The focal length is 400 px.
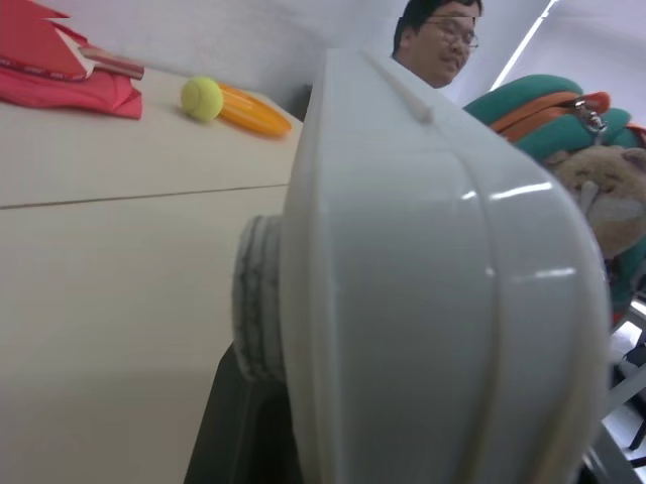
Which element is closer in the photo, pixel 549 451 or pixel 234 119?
pixel 549 451

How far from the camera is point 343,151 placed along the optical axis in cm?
6.4

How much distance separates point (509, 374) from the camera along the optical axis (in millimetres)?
48

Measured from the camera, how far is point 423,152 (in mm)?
63

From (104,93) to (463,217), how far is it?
494 millimetres

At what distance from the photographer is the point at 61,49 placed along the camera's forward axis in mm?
433

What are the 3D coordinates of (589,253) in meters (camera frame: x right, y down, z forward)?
(0.035, 0.001, 0.052)

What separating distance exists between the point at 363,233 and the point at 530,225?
0.02 metres

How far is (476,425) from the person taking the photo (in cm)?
5.0

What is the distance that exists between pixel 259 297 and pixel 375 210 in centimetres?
1.9

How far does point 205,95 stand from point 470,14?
2.315 ft

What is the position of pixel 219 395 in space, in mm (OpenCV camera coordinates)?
(-17, 25, 65)

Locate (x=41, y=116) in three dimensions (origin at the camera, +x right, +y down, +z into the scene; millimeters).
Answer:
(-263, -119, 368)

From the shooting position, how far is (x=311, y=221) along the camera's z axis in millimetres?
51

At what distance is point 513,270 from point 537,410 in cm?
1.8

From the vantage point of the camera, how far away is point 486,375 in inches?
1.90

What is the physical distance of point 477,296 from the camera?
0.05 m

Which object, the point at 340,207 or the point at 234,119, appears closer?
the point at 340,207

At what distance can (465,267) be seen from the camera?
1.93 inches

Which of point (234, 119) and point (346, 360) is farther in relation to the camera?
point (234, 119)

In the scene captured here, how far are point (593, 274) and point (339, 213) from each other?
3.3 centimetres
